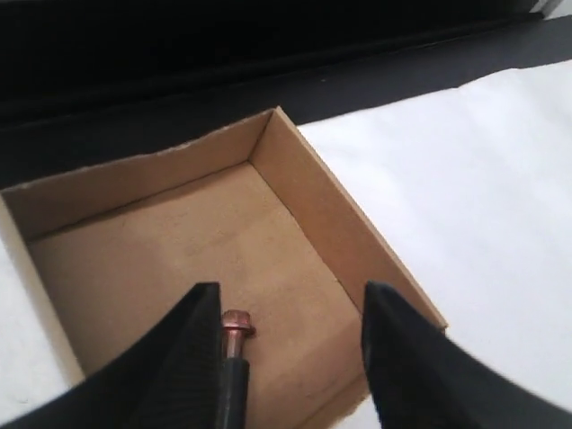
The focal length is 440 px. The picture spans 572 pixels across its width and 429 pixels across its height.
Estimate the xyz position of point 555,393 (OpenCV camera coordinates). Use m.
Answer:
(0.159, 0.105, 0.268)

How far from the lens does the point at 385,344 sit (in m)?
0.098

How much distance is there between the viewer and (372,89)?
1.163 feet

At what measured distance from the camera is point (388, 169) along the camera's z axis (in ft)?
1.023

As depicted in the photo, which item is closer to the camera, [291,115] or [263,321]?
[263,321]

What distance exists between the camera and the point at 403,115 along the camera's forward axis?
34.5cm

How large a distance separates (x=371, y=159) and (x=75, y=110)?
0.191 m

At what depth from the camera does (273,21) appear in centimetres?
32.9

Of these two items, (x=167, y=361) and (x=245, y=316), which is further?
(x=245, y=316)

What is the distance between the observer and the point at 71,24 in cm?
24.8

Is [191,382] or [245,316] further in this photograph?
[245,316]

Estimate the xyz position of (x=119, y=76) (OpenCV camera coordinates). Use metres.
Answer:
(-0.106, -0.088, 0.281)

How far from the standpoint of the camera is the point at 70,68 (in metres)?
0.266

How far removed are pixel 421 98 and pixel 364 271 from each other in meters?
0.194

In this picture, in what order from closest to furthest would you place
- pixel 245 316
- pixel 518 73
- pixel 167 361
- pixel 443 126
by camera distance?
pixel 167 361 < pixel 245 316 < pixel 443 126 < pixel 518 73

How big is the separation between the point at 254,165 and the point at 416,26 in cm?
26.1

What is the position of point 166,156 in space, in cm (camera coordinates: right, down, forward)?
(-5.7, -2.7, 21.0)

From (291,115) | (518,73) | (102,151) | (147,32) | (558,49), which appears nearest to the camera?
(102,151)

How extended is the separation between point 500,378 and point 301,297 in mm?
168

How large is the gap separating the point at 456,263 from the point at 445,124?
126mm

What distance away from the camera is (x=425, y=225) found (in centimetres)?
29.8

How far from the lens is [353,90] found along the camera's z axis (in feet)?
1.138

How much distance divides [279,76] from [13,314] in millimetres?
229
